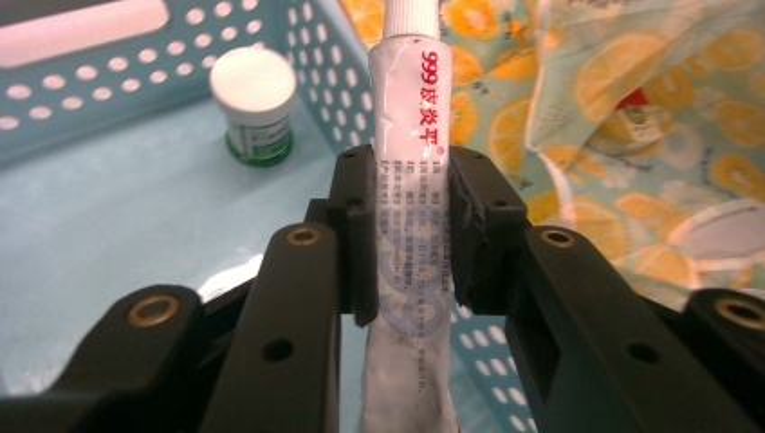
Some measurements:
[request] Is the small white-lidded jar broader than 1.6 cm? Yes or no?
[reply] yes
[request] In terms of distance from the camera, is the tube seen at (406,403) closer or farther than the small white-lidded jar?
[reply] closer
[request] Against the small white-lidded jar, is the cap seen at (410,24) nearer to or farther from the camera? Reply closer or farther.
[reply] closer
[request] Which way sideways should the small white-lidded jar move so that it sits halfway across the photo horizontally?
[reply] right
